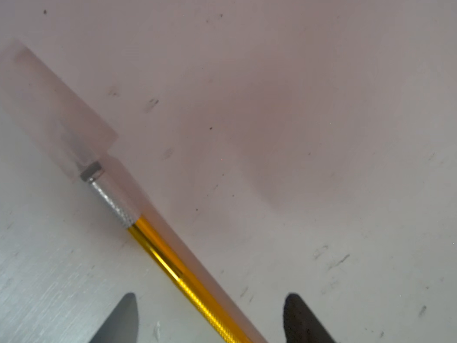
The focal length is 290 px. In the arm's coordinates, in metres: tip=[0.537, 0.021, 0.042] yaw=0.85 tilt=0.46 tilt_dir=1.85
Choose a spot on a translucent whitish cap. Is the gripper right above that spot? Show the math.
Translucent whitish cap: at (74, 136)
Going straight down, the gripper lands at: (195, 276)
Error right in the image ≈ -0.043 m
Error up in the image ≈ 0.053 m
Image right, in the arm's axes = (cos(yaw), sin(yaw)) = (cos(0.85), sin(0.85)) = (0.660, 0.751)
Image up, in the arm's axes = (-sin(yaw), cos(yaw)) = (-0.751, 0.660)
Move = error right × image right + error up × image up = -0.043 × (0.660, 0.751) + 0.053 × (-0.751, 0.660) = (-0.068, 0.003) m
New position = tip + move = (0.537, 0.021) + (-0.068, 0.003) = (0.469, 0.024) m
Distance to move = √((-0.068)² + 0.003²) = 0.068 m
Lined up (within 0.02 m)? 0.068 ≥ 0.02, so no
